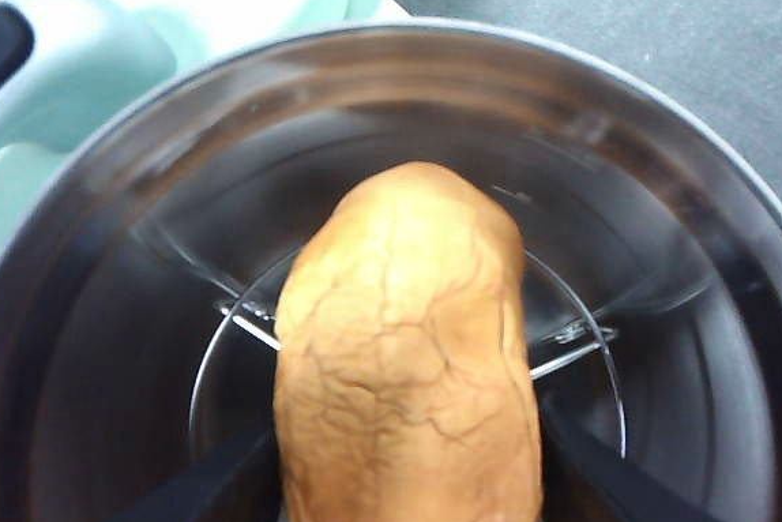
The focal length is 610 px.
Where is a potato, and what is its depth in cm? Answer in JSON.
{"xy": [403, 386], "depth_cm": 10.1}
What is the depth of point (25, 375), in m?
0.107
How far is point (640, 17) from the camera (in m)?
0.249
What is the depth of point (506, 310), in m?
0.106
